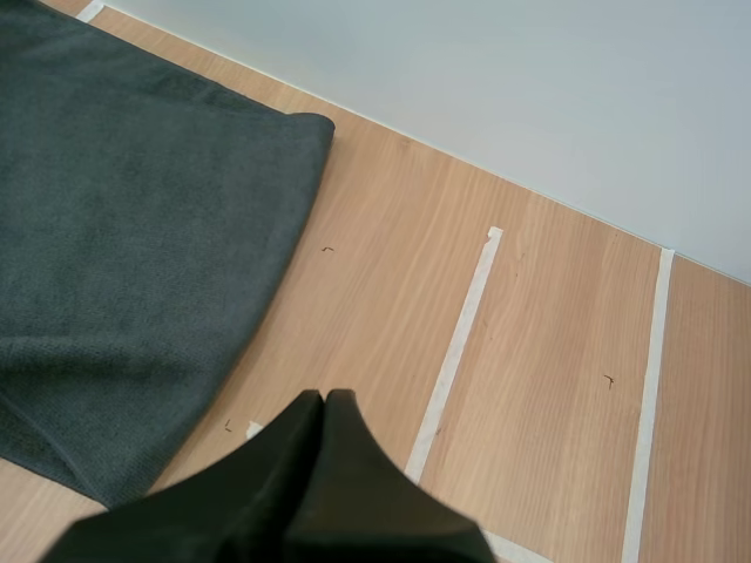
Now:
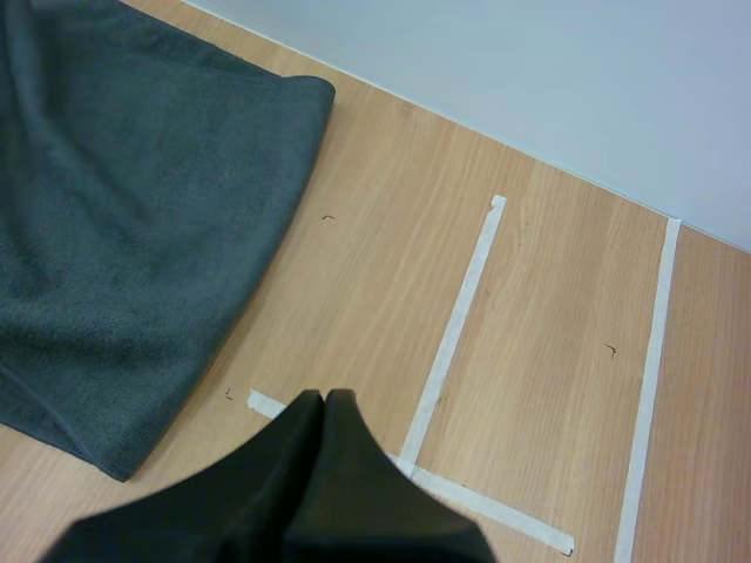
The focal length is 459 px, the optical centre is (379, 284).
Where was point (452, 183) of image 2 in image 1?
[449, 215]
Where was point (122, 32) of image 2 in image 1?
[131, 72]
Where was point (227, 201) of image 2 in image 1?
[229, 234]
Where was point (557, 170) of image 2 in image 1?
[552, 202]
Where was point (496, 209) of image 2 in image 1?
[493, 240]
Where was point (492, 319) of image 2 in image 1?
[490, 350]
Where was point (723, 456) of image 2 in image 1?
[724, 488]
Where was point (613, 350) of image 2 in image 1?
[610, 380]
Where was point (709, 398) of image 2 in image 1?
[708, 428]
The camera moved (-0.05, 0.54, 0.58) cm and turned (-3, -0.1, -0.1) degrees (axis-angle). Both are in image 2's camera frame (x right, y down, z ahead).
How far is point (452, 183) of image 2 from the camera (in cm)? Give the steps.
Match in image 1: (449, 215)
Lens distortion: small
Corrected for the turn = (449, 215) rotated by (3, 0.1, 0.1) degrees = (451, 190)
Shift in y = 190 - 183 = 7 px, too small to triangulate
Estimated depth ≈ 40.4 cm
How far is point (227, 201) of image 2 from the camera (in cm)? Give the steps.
Match in image 1: (229, 234)
Lens distortion: small
Corrected for the turn = (229, 234) rotated by (3, 0.1, 0.1) degrees = (229, 209)
Shift in y = 209 - 201 = 8 px, too small to triangulate
Estimated depth ≈ 36.0 cm
